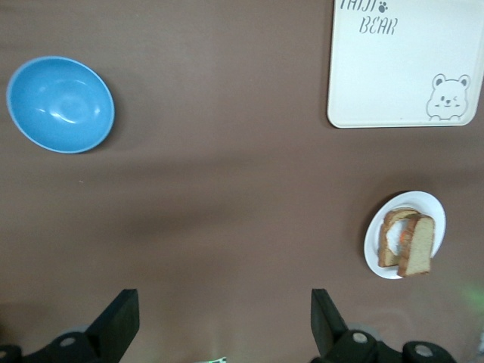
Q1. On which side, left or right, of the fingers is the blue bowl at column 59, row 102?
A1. left

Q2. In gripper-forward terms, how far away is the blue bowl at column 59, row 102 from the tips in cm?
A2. 30

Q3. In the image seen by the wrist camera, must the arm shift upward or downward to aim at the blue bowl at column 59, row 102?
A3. up

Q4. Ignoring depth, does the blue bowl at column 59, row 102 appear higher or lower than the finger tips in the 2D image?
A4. higher

